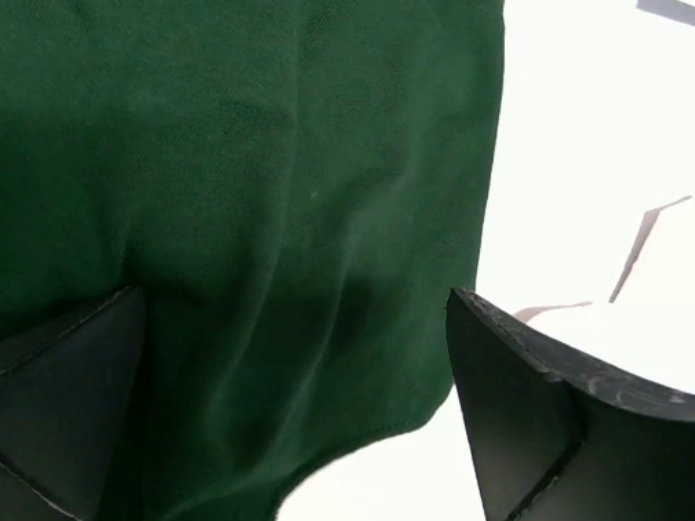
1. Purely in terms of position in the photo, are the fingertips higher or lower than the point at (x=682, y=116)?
Lower
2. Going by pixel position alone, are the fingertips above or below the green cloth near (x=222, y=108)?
Below
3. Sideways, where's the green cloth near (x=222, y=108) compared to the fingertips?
18 millimetres to the left
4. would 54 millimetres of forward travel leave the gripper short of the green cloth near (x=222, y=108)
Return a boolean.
False
